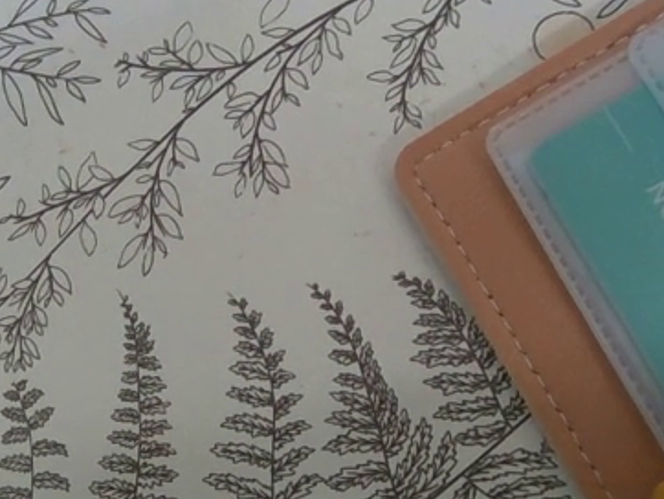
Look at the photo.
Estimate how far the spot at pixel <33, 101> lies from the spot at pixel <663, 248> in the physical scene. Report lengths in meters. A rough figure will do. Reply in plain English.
The 3D distance between the spot at pixel <663, 248> and the spot at pixel <33, 101> comes to 0.10m.

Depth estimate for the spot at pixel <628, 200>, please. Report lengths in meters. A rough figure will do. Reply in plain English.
The camera's distance to the spot at pixel <628, 200> comes out to 0.10m.

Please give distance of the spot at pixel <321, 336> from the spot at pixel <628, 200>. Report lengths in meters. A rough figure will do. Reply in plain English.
The straight-line distance between the spot at pixel <321, 336> and the spot at pixel <628, 200> is 0.05m.

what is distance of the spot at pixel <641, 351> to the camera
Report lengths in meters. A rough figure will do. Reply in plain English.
The camera is separated from the spot at pixel <641, 351> by 0.10m.

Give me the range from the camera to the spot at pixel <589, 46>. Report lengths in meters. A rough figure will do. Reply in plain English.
The spot at pixel <589, 46> lies at roughly 0.11m from the camera.

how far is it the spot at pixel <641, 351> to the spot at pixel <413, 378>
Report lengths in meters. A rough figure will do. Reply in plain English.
The estimated distance from the spot at pixel <413, 378> to the spot at pixel <641, 351> is 0.03m.

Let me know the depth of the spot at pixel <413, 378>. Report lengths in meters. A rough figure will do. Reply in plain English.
From the viewpoint of this photo, the spot at pixel <413, 378> is 0.11m away.

